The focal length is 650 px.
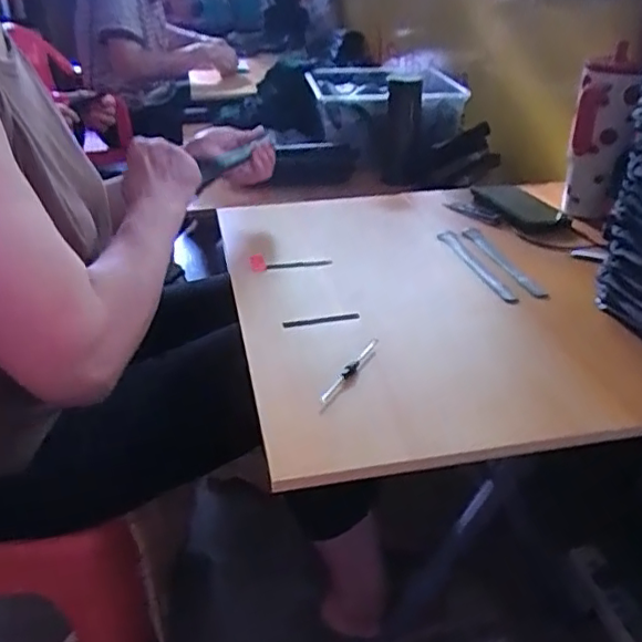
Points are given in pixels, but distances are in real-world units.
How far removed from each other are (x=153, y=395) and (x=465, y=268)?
441mm

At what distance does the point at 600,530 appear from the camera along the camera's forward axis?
3.454 feet

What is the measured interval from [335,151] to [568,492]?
892mm

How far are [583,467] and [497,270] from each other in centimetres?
39.1

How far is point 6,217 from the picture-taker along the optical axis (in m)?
0.69

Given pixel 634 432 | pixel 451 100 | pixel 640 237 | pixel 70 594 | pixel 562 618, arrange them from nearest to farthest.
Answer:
1. pixel 634 432
2. pixel 640 237
3. pixel 70 594
4. pixel 562 618
5. pixel 451 100

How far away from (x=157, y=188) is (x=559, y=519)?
2.646 ft

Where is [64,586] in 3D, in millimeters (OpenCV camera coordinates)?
(-317, 328, 805)

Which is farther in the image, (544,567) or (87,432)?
(544,567)

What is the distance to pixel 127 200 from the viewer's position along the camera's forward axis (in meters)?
0.73

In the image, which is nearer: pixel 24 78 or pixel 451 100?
pixel 24 78

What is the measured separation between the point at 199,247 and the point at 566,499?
172.9cm

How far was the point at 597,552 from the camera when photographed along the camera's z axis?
1.05 metres

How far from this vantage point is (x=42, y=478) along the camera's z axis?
2.750 ft

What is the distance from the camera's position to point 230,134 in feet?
3.81

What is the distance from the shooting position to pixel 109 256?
2.179ft

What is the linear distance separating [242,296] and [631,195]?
0.49 m

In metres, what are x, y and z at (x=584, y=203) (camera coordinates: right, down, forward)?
(0.456, -0.203, 1.122)

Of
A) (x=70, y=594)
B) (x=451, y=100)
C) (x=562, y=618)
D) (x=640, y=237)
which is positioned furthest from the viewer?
(x=451, y=100)

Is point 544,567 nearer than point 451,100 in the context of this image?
Yes

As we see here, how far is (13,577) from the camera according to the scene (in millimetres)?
790

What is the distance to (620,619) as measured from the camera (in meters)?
1.00

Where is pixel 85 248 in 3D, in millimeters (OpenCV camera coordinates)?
(-255, -79, 704)
